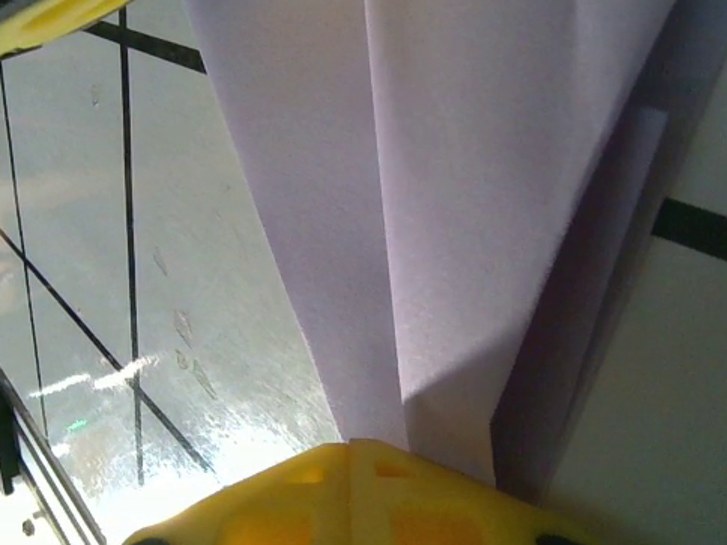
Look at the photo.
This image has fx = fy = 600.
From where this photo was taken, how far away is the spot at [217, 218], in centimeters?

Estimated at 12.0 centimeters.

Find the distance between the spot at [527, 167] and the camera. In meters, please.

The depth is 0.068 meters.

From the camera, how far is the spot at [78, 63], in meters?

About 0.152 meters.

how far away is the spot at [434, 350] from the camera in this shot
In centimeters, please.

Depth: 8.4 centimeters.

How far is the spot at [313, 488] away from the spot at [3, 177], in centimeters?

Looks like 21.7 centimeters.

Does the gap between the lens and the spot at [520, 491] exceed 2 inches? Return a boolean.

True

